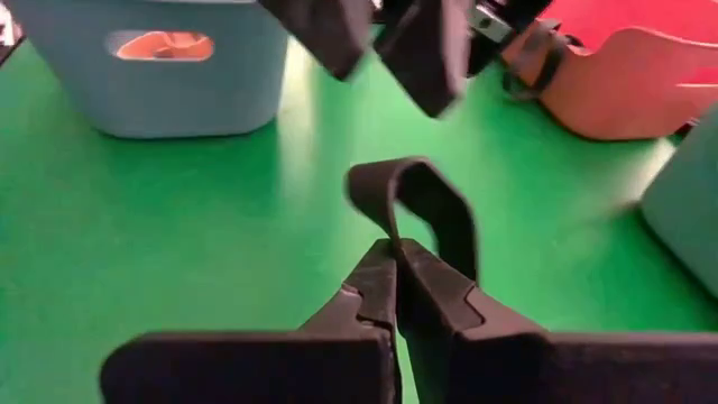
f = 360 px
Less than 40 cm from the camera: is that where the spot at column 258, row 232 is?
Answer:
yes
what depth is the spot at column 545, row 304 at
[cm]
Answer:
25.4 cm
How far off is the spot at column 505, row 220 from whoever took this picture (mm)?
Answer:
301 mm
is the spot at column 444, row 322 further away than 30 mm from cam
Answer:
yes
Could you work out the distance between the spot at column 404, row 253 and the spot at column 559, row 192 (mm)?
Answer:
298 mm
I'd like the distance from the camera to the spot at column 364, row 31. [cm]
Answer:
10.0 cm
